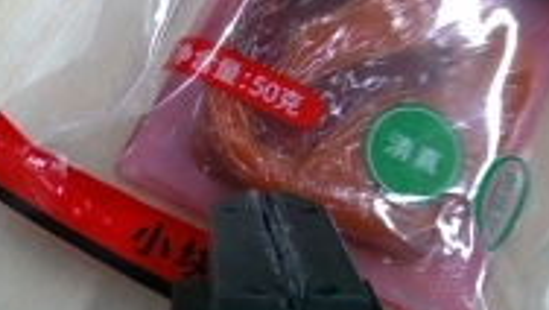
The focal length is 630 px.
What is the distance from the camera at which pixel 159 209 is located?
0.11 meters

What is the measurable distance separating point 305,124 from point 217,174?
0.077ft

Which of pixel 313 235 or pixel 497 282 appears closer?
pixel 313 235

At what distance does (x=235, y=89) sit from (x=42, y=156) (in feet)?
0.13

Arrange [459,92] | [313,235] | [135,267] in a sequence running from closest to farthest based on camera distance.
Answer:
1. [313,235]
2. [135,267]
3. [459,92]

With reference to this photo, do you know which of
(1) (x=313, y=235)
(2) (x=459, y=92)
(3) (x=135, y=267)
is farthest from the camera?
(2) (x=459, y=92)

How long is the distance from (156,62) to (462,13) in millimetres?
63

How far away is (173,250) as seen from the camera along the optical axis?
98mm

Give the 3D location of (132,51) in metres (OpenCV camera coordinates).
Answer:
(-0.031, -0.022, 0.135)

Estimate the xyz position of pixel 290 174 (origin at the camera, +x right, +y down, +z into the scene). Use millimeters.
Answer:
(2, 3, 107)

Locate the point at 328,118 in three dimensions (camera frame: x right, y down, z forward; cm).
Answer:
(1.0, -0.7, 12.5)

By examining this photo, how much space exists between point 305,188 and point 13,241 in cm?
5.7

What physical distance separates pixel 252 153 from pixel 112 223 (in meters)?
0.03

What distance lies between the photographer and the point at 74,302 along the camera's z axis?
0.373 ft

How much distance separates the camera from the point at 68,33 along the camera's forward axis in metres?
0.13

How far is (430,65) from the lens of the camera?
5.14 inches

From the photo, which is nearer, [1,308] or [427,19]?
[1,308]

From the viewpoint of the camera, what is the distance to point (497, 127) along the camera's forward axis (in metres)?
0.13

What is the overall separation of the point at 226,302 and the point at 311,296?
0.01 m

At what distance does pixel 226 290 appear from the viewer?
7.6 cm

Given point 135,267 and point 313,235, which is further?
point 135,267

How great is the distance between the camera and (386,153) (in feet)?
0.41

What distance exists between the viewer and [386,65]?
129mm
